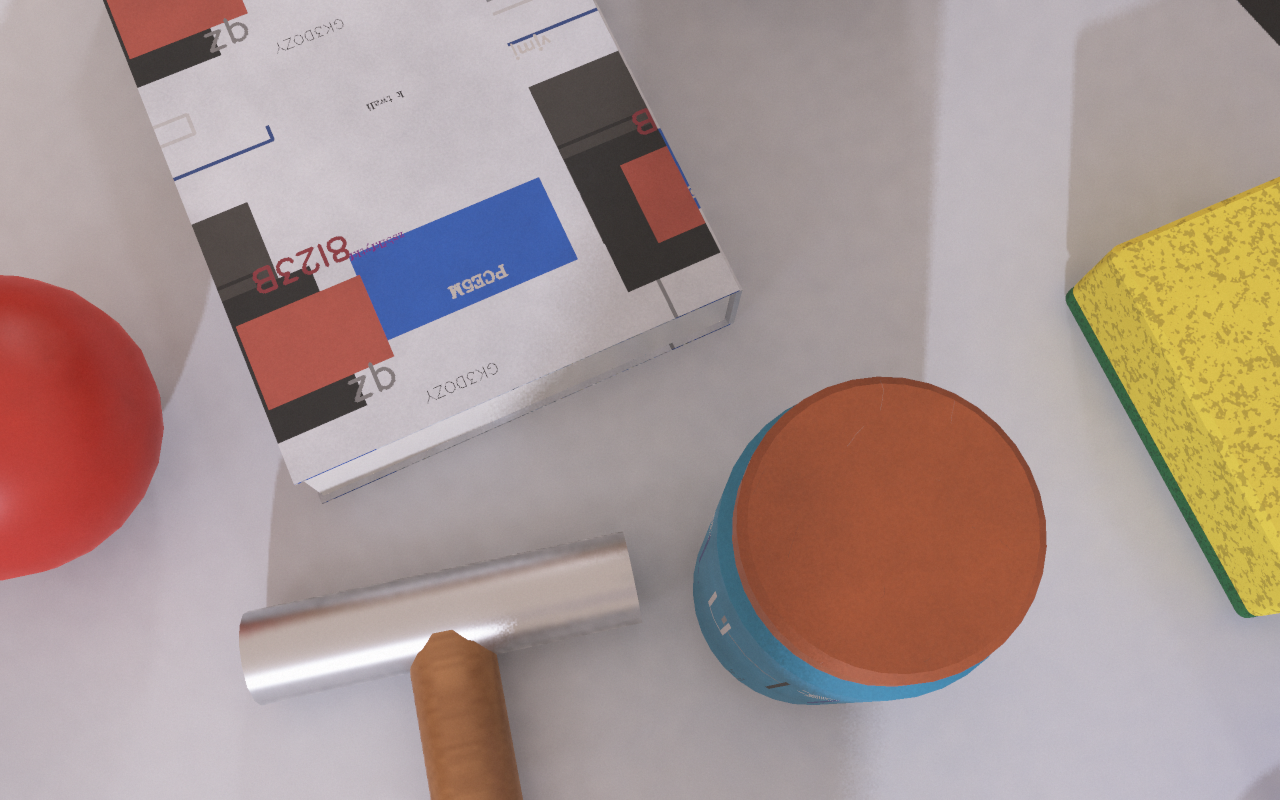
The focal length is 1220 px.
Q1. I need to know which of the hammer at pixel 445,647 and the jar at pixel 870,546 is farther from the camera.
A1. the hammer

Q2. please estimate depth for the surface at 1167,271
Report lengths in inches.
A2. 13.7 in

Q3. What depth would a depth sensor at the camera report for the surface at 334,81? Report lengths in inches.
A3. 14.6 in

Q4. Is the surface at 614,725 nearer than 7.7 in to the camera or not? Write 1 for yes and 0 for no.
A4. 0

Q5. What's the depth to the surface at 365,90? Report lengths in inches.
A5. 14.6 in

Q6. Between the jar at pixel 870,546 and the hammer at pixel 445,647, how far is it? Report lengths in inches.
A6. 5.7 in

